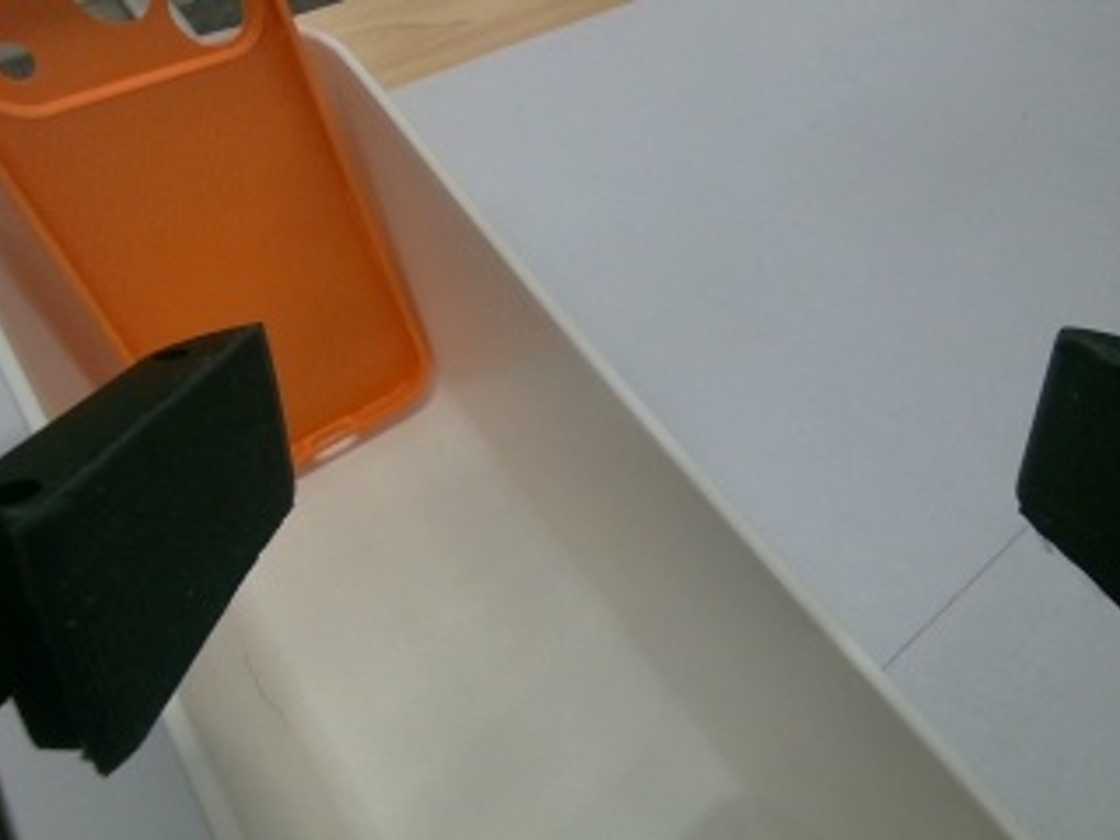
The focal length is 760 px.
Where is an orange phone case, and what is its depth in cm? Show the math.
Location: (218, 229)
Edges: (59, 261), (316, 92)
Span in pixels = √((316 − 59)² + (261 − 92)²) = 308 px
Real span ≈ 7.5 cm
Distance from the camera = focal length × real span / span in pixels = 760 × 7.5 / 308 = 18.5 cm
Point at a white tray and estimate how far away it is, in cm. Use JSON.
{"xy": [705, 579], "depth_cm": 15.9}
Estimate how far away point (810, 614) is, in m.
0.13
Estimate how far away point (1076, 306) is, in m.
0.31
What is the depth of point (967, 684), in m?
0.22
